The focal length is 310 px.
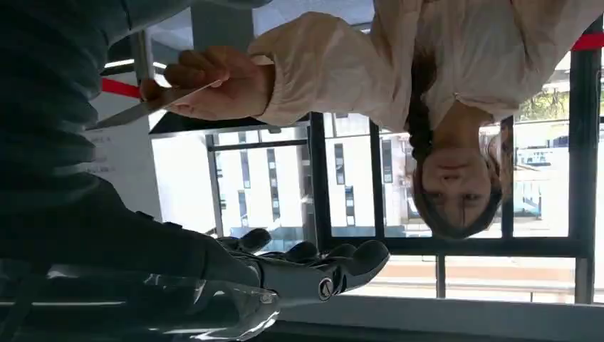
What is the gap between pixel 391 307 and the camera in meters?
3.046

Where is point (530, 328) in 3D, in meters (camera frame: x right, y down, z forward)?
(2.064, 1.404, 2.767)

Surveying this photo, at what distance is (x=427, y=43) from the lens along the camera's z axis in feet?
2.173

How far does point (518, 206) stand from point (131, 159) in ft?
12.645

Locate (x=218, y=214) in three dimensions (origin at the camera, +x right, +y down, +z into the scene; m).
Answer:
(-1.043, 0.513, 3.816)

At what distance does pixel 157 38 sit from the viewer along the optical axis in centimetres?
270.4

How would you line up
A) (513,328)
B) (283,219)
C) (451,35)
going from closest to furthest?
1. (451,35)
2. (513,328)
3. (283,219)

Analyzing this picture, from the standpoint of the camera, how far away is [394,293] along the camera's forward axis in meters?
3.709

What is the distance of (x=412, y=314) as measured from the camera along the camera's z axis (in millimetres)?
3000

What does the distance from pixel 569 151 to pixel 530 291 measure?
5.072 ft

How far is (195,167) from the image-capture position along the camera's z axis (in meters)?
3.431

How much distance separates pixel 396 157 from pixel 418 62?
284.4 cm

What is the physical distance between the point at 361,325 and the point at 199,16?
3.115m

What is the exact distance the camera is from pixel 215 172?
12.666 feet

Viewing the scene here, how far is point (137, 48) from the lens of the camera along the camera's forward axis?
1233 millimetres

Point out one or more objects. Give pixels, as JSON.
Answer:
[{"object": "card", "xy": [142, 108]}]

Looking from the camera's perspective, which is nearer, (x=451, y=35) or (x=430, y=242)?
(x=451, y=35)

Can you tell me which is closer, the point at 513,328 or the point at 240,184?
the point at 513,328
